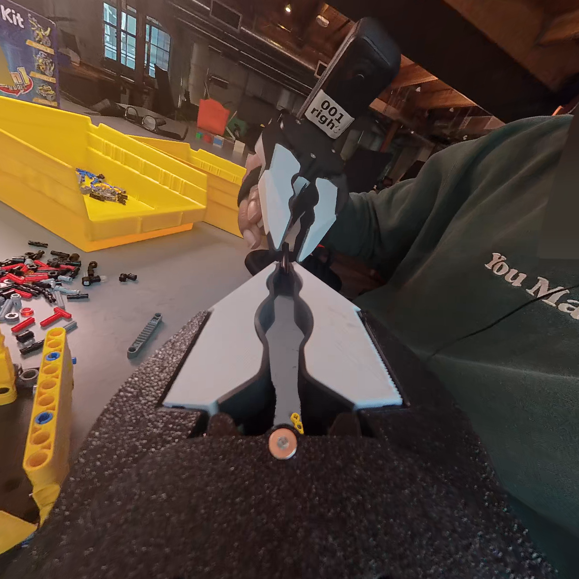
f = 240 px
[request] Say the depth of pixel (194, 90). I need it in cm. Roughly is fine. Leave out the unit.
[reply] 425
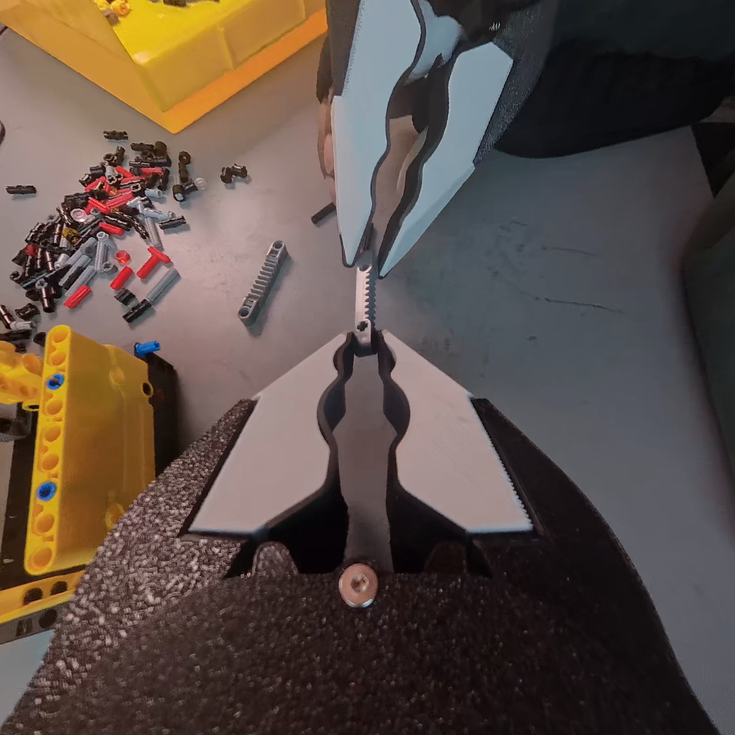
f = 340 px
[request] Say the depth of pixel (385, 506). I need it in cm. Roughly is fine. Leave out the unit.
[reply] 15
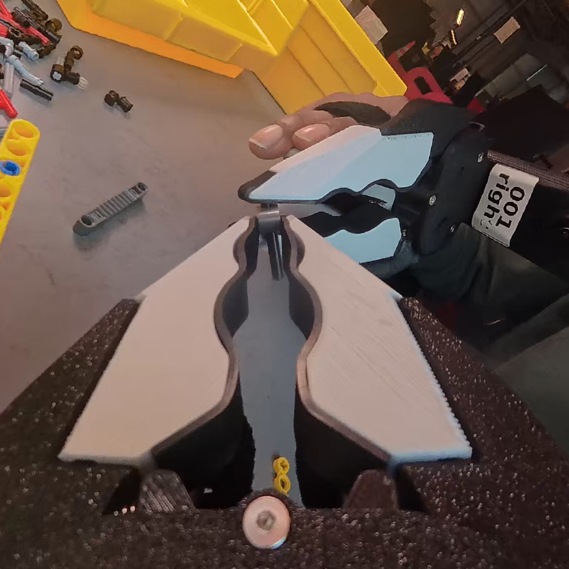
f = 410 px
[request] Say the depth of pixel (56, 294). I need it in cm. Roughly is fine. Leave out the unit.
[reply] 17
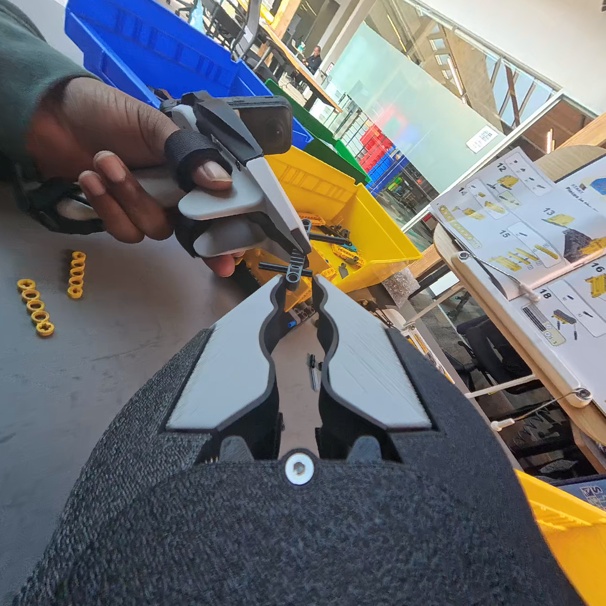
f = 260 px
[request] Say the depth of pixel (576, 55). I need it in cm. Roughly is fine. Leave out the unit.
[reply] 277
